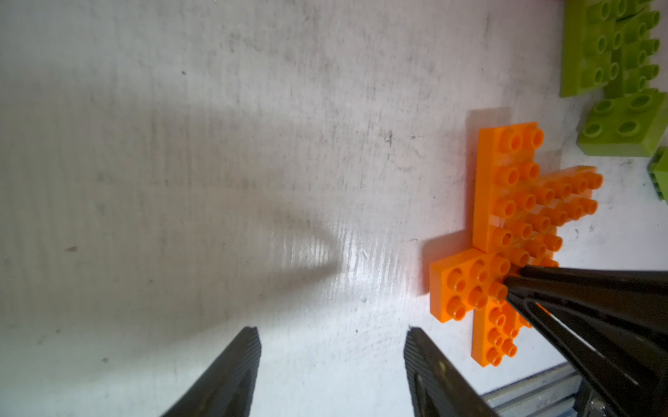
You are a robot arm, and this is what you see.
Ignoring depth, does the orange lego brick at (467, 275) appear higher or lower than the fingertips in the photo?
In the photo, the orange lego brick at (467, 275) appears higher than the fingertips.
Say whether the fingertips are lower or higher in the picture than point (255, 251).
The fingertips are lower in the picture.
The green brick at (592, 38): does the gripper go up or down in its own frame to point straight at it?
Move the gripper up.
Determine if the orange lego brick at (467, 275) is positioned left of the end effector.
no
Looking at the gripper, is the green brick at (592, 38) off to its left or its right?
right
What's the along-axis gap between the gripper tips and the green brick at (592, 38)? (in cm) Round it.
About 10 cm along the axis.
